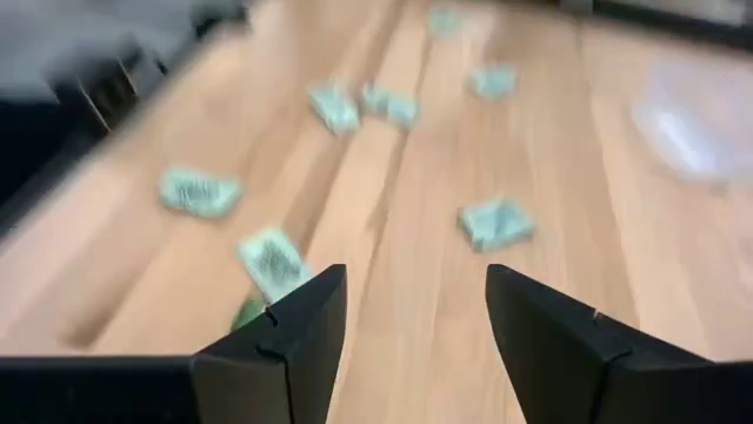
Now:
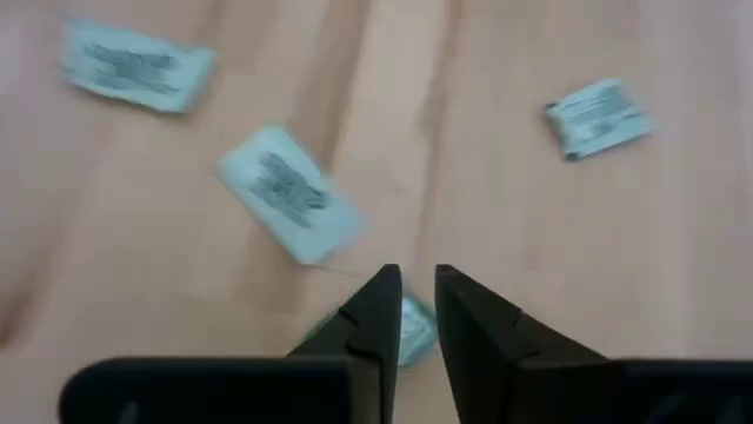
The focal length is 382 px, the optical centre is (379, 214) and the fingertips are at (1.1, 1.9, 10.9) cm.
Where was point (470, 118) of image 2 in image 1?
[403, 221]
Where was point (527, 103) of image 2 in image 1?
[444, 213]
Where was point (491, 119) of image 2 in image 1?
[418, 223]
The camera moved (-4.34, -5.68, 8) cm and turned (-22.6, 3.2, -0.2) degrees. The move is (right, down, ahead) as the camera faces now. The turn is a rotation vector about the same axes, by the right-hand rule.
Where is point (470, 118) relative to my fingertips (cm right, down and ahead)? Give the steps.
Match in image 1: (403, 221)
Lens distortion: small
Without the rotation = (403, 221) rotated by (22.6, -3.2, 0.2) degrees = (383, 63)
Parallax in x = 383 - 470 = -87 px
Pixels from centre = 383 - 379 = 4 px
Depth = (focal length * move right - pixels from centre * move ahead) / parallax = (382 * (-4.34) - 4 * 8) / (-87) = (-1657.88 - 32) / (-87) = -1689.88 / (-87) = 19.4 cm
Right of the camera = (x - centre x) * depth / focal length = (470 - 379) * 19.4 / 382 = 4.6 cm
Down from the camera = (y - centre y) * depth / focal length = (118 - 214) * 19.4 / 382 = -4.9 cm
Offset = (right, down, depth) - fingertips = (4.6, -4.9, 19.4) - (1.1, 1.9, 10.9) = (3.5, -6.8, 8.5) cm
Between the fingers? no
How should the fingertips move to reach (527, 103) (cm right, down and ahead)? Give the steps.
Match in image 1: (444, 213)
Lens distortion: small
Without the rotation = (444, 213) rotated by (22.6, -3.2, 0.2) degrees = (427, 55)
Parallax in x = 427 - 527 = -100 px
Pixels from centre = 427 - 379 = 48 px
Depth = (focal length * move right - pixels from centre * move ahead) / parallax = (382 * (-4.34) - 48 * 8) / (-100) = (-1657.88 - 384) / (-100) = -2041.88 / (-100) = 20.4 cm
Right of the camera = (x - centre x) * depth / focal length = (527 - 379) * 20.4 / 382 = 7.9 cm
Down from the camera = (y - centre y) * depth / focal length = (103 - 214) * 20.4 / 382 = -5.9 cm
Offset = (right, down, depth) - fingertips = (7.9, -5.9, 20.4) - (1.1, 1.9, 10.9) = (6.8, -7.8, 9.5) cm
Between the fingers? no
